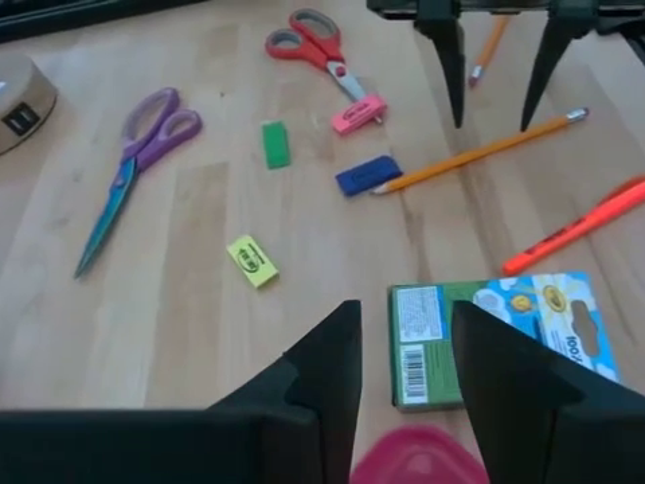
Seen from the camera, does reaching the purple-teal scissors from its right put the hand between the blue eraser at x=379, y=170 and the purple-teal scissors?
Yes
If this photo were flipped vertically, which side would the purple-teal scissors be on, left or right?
Left
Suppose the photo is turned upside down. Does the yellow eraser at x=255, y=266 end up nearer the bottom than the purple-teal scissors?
No
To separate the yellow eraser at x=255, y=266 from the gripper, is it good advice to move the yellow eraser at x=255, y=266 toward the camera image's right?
No
